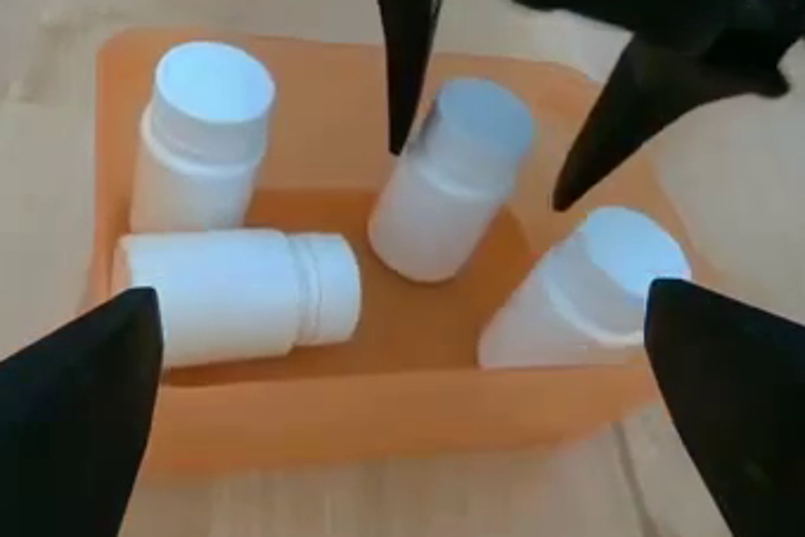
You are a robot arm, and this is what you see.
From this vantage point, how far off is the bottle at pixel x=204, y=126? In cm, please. About 21.4 centimeters.
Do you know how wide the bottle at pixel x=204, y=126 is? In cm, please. About 3.6 centimeters.
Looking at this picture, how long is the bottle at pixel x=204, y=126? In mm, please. About 57 millimeters.
